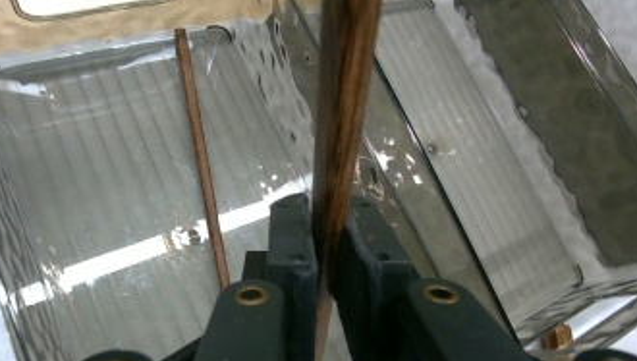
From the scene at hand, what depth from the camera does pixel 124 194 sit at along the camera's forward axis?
0.721ft

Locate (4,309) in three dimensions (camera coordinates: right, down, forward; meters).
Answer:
(-0.096, 0.039, 0.118)

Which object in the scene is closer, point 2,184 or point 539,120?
point 2,184

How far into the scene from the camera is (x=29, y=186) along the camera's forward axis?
0.20 metres

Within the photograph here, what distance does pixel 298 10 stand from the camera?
210 millimetres

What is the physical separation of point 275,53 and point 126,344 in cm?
17.4

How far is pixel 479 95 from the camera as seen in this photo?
0.34 metres

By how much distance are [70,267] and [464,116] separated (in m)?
0.28

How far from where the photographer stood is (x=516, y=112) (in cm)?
33.6

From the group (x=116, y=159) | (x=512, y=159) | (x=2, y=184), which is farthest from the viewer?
(x=512, y=159)

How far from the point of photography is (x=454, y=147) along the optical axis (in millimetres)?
314

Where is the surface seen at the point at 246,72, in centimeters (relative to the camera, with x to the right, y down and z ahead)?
(-4.8, -7.0, 27.4)

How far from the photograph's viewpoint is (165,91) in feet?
0.82

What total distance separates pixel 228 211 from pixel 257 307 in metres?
0.18

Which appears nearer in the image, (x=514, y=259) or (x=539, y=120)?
(x=514, y=259)

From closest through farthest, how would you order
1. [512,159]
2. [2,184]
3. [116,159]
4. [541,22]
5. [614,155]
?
[2,184]
[116,159]
[614,155]
[541,22]
[512,159]

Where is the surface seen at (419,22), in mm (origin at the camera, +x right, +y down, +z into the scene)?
(81, -128, 351)

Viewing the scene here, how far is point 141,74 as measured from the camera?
248 millimetres

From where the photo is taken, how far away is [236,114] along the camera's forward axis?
0.26 meters

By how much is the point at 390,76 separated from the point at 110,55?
191mm

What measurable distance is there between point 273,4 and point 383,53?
12.1cm

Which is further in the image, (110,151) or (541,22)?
(541,22)

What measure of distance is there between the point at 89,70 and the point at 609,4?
17.94 inches
